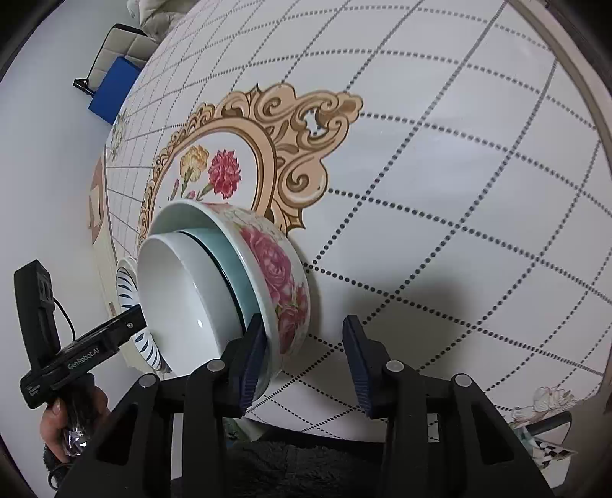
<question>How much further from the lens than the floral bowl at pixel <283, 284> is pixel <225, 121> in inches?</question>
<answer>Approximately 2.5 inches.</answer>
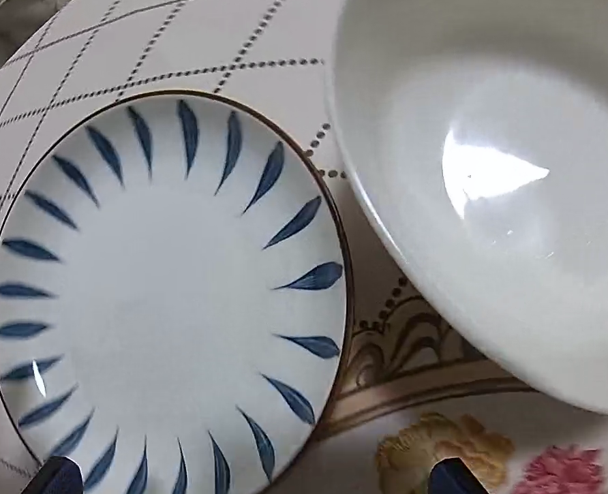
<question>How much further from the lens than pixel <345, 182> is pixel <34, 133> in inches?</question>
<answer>Approximately 2.1 inches.</answer>
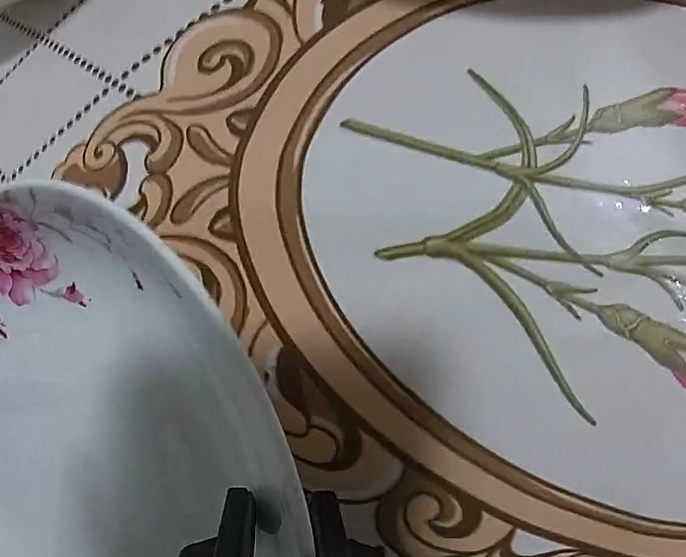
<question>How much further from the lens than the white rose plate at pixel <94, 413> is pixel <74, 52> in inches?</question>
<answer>Approximately 1.0 inches.</answer>
